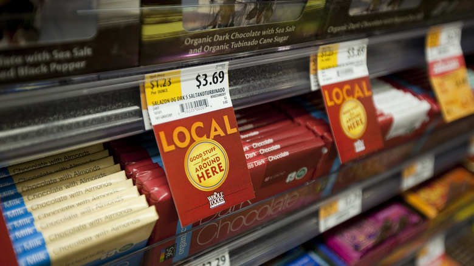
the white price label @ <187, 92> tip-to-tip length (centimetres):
5
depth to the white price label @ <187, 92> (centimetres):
33
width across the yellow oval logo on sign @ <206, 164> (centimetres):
3
